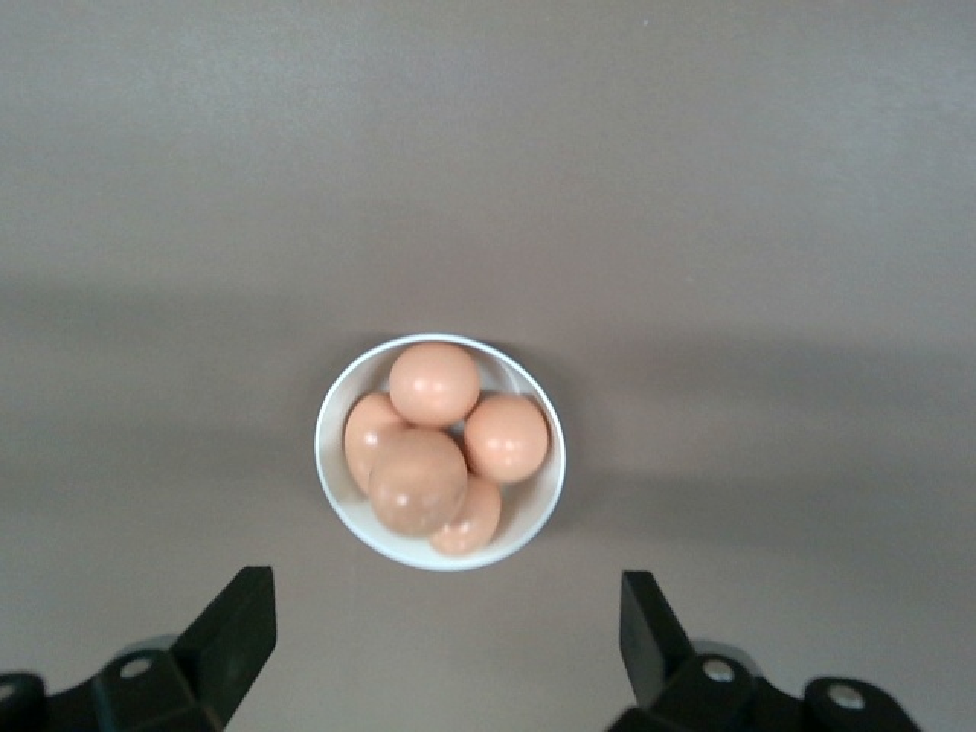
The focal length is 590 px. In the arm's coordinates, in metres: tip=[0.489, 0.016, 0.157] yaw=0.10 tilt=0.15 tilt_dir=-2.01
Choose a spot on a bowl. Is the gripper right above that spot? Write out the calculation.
Bowl: pixel (529, 502)
Where the gripper would land: (484, 438)
Error right in the picture: about 0.021 m
Error up in the picture: about -0.038 m
Picture right, in the arm's axes = (cos(yaw), sin(yaw)) = (cos(0.10), sin(0.10)) = (0.995, 0.100)
Picture up, in the arm's axes = (-sin(yaw), cos(yaw)) = (-0.100, 0.995)
Move = error right * picture right + error up * picture up = 0.021 * (0.995, 0.100) + (-0.038) * (-0.100, 0.995) = (0.025, -0.036) m
Goal = tip + move = (0.489, 0.016) + (0.025, -0.036) = (0.514, -0.020) m
Length of the move = sqrt(0.025^2 + (-0.036)^2) = 0.044 m
Lined up (within 0.02 m)? 0.044 >= 0.02, so no
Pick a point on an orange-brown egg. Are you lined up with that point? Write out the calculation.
Orange-brown egg: pixel (507, 430)
Where the gripper would land: (484, 438)
Error right in the picture: about 0.010 m
Error up in the picture: about 0.004 m
Picture right, in the arm's axes = (cos(yaw), sin(yaw)) = (cos(0.10), sin(0.10)) = (0.995, 0.100)
Picture up, in the arm's axes = (-sin(yaw), cos(yaw)) = (-0.100, 0.995)
Move = error right * picture right + error up * picture up = 0.010 * (0.995, 0.100) + 0.004 * (-0.100, 0.995) = (0.010, 0.005) m
Goal = tip + move = (0.489, 0.016) + (0.010, 0.005) = (0.499, 0.021) m
Length of the move = sqrt(0.010^2 + 0.005^2) = 0.011 m
Lined up (within 0.02 m)? 0.011 < 0.02, so yes
